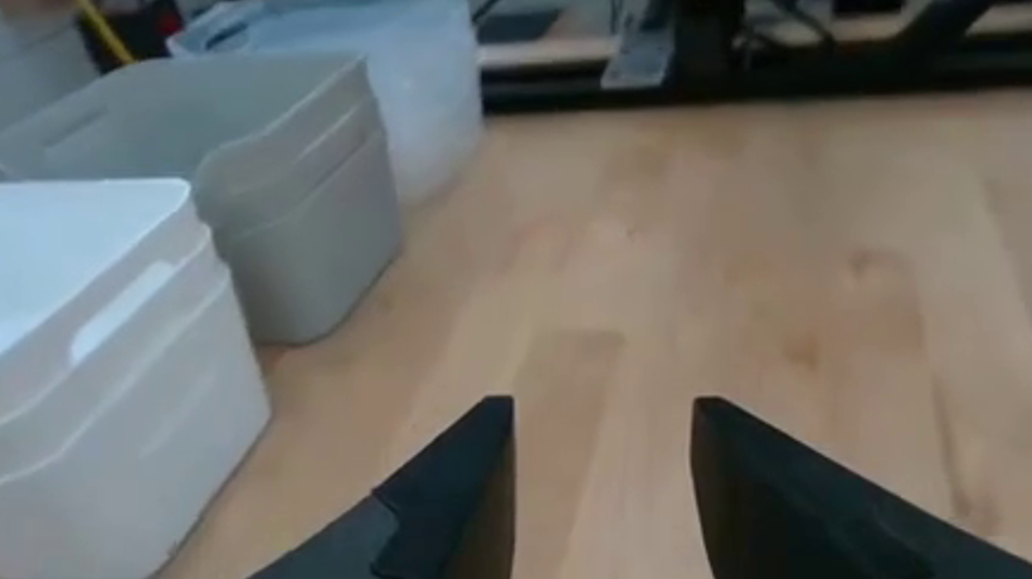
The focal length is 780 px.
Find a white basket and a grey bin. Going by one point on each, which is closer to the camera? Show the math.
White basket: pixel (432, 72), depth ~ 55.4 cm
Grey bin: pixel (311, 218), depth ~ 41.7 cm
Comparison: 41.7 < 55.4
Closer: grey bin
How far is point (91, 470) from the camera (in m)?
0.289
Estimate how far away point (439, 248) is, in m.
0.511
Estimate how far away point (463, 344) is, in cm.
42.3
